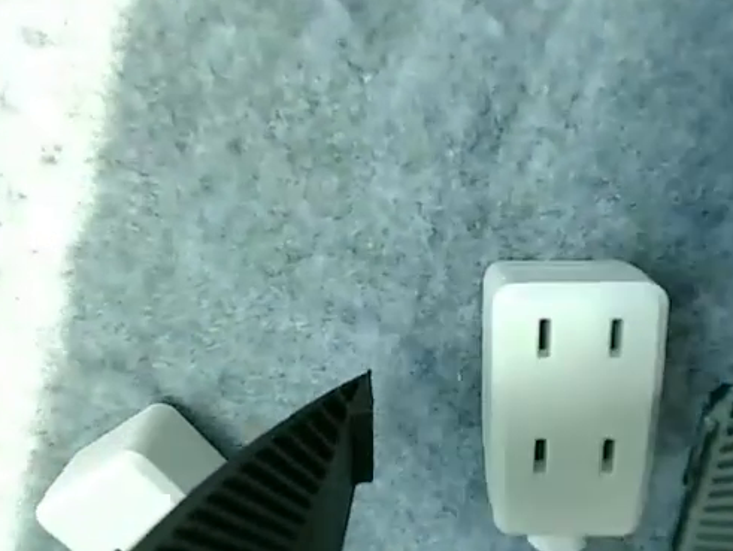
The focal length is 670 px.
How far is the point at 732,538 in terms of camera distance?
0.083 meters

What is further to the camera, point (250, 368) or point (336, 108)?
point (250, 368)

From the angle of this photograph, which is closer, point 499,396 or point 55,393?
point 499,396

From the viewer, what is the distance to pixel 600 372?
11.0 cm

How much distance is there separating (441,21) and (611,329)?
59 millimetres

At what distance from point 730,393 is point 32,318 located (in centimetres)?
13.6

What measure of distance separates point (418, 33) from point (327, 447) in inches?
2.78

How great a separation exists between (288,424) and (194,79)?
6.2 centimetres

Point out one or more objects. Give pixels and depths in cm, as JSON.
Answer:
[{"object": "white outlet block", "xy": [572, 391], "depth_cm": 11.2}]

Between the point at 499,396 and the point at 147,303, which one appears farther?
the point at 147,303

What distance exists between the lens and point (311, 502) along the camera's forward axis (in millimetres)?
97

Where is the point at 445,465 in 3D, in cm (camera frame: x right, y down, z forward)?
(1.8, 4.3, 14.9)

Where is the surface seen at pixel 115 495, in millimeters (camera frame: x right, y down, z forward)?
(-48, 42, 132)

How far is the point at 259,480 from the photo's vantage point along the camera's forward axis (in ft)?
0.327

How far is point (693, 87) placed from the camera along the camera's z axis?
0.114 metres

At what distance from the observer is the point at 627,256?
126mm

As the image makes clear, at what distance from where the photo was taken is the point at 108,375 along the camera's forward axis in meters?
0.148

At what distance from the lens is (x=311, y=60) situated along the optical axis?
119 millimetres
